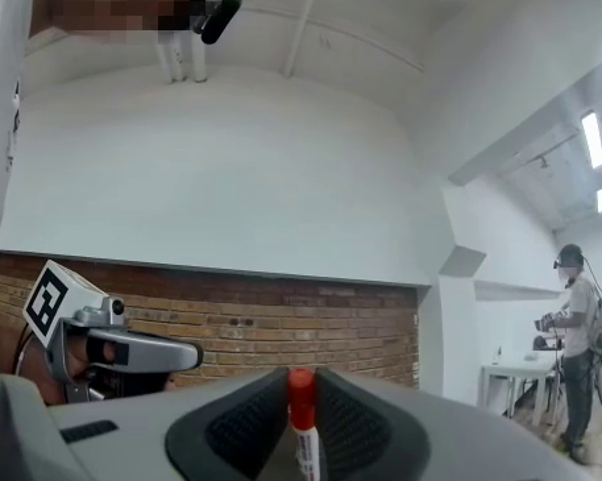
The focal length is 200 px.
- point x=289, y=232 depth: 0.953 m
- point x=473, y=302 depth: 1.075 m
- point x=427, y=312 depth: 1.082 m
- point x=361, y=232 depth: 1.073 m
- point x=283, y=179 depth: 1.059 m
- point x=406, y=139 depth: 1.603 m
